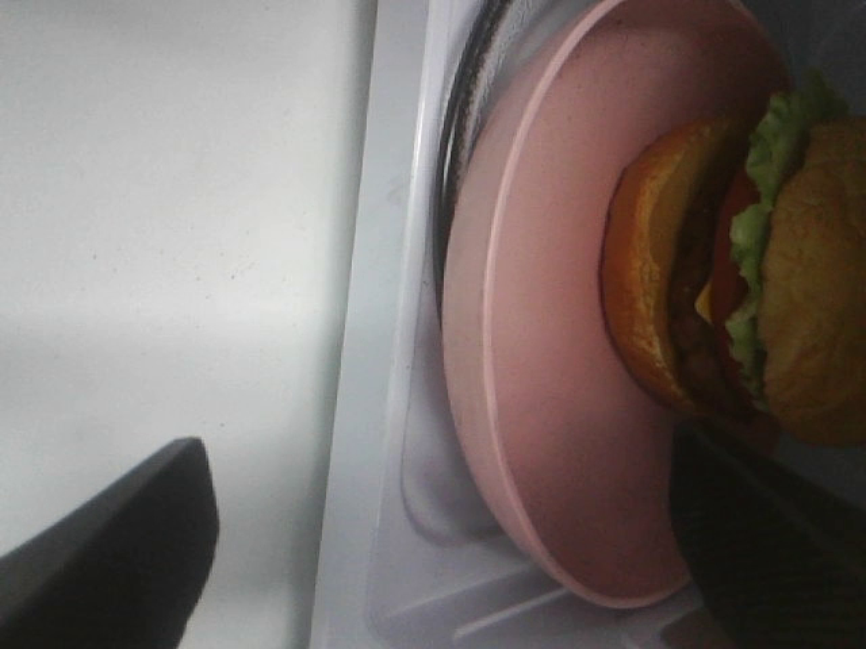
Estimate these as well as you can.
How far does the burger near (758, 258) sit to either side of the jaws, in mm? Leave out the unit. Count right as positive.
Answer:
93
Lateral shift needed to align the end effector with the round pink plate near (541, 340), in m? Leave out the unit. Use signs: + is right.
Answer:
0.038
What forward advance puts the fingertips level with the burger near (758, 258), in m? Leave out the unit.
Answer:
0.080
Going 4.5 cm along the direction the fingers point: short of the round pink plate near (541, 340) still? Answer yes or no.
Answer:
Yes.
